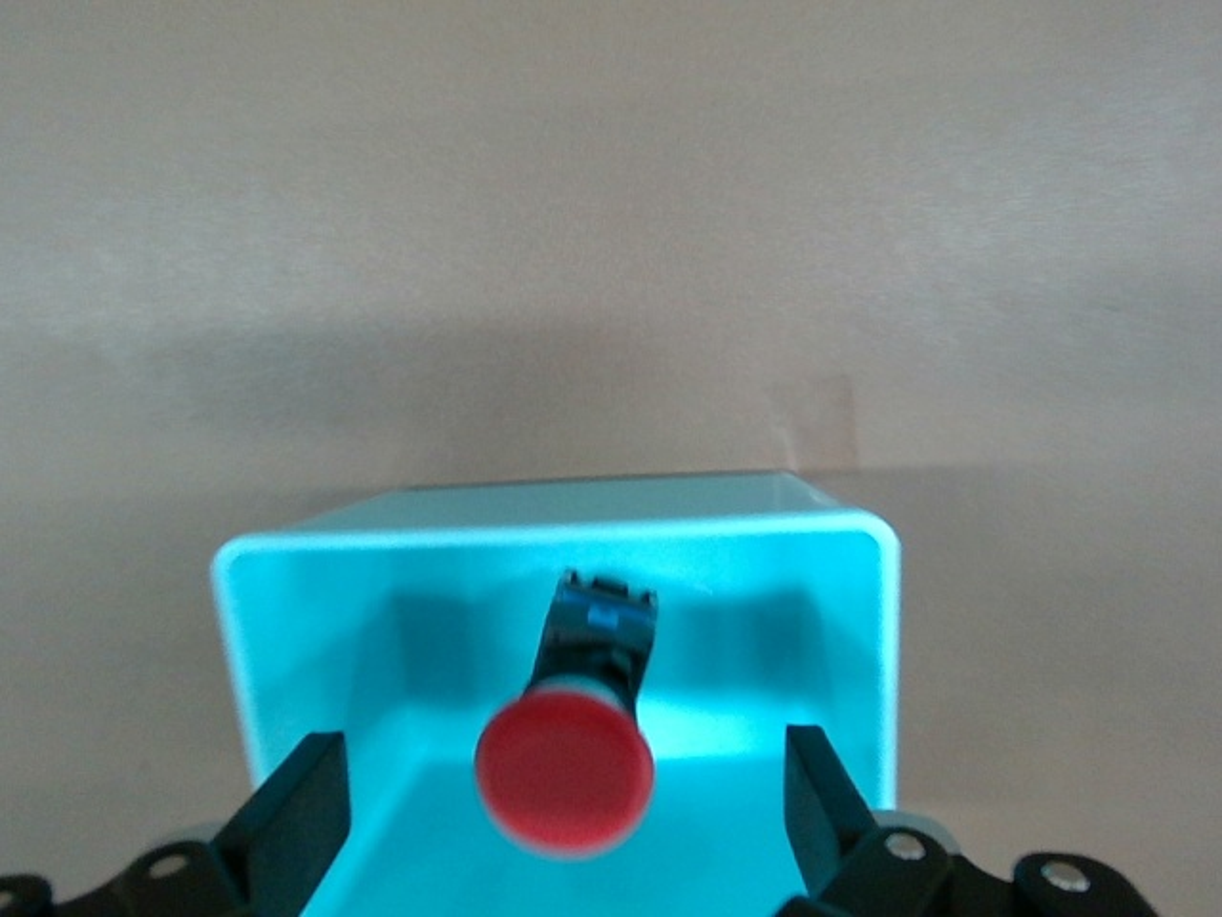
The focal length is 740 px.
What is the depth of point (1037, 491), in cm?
21.5
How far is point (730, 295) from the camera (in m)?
0.21
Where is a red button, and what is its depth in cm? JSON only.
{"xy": [562, 755], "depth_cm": 15.5}
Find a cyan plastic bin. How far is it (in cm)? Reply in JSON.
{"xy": [384, 621], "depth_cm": 22.8}
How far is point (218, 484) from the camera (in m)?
0.23
